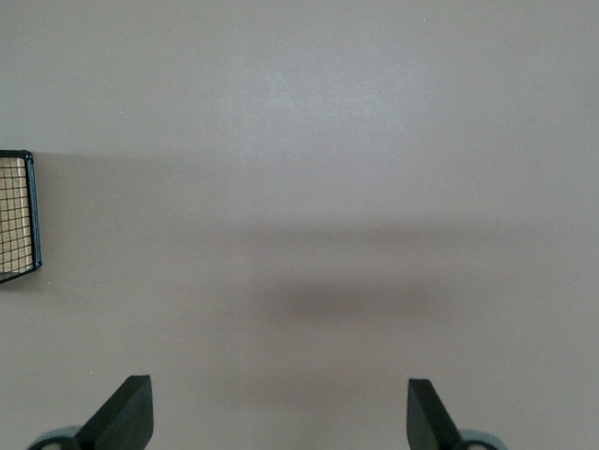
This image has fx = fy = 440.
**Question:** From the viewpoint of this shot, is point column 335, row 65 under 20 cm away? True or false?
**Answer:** false

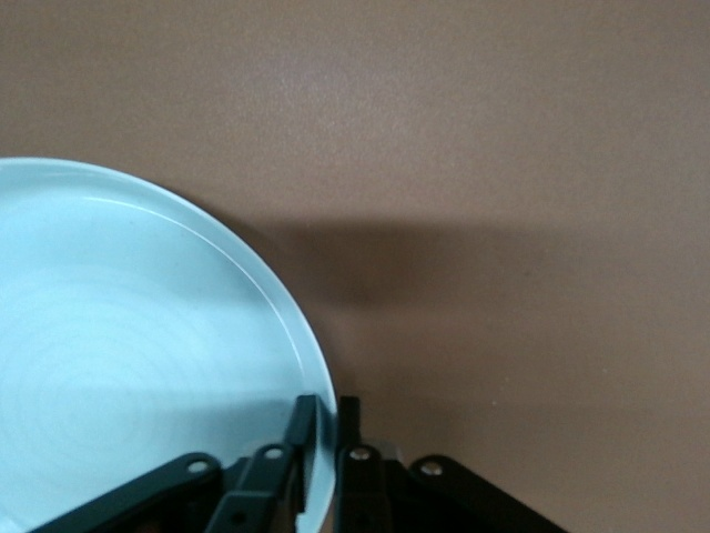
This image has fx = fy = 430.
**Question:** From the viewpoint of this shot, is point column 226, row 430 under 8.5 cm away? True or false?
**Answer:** false

